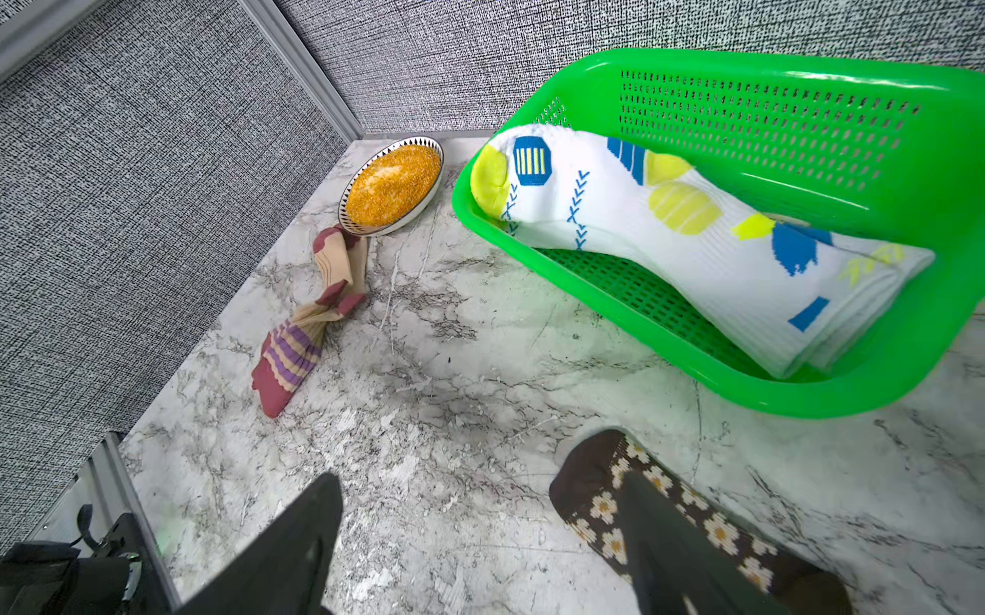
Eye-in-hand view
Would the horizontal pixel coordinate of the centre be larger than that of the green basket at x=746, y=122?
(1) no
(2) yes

1

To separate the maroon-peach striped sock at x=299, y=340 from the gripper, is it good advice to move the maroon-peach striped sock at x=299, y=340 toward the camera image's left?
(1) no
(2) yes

2

